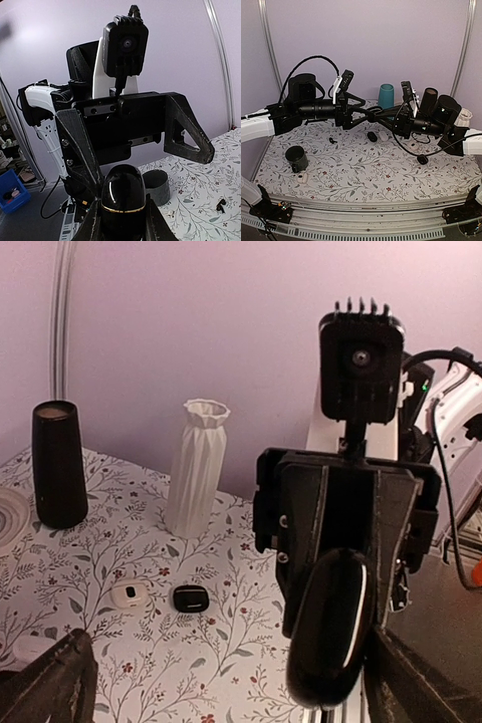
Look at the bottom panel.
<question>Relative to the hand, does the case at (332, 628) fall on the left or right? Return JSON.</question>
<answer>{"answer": "right"}</answer>
